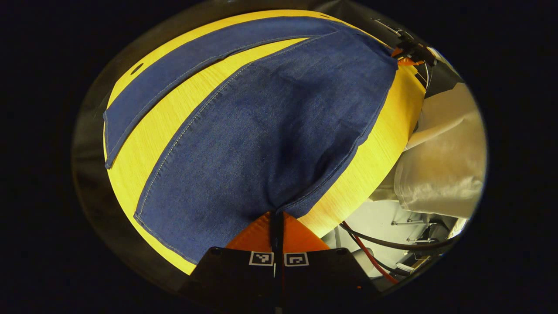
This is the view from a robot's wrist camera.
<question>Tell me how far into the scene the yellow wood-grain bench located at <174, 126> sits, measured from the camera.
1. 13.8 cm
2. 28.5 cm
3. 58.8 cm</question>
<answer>1. 13.8 cm</answer>
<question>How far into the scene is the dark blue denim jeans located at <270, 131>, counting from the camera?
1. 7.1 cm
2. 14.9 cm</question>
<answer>2. 14.9 cm</answer>
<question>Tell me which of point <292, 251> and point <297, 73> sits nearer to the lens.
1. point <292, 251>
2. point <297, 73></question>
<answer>1. point <292, 251></answer>
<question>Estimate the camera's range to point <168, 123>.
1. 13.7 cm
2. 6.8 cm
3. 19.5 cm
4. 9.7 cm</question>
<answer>1. 13.7 cm</answer>
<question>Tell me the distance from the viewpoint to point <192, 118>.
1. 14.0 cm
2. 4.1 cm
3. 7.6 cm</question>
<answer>1. 14.0 cm</answer>
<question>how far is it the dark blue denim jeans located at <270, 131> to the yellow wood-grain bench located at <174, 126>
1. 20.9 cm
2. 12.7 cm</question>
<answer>2. 12.7 cm</answer>
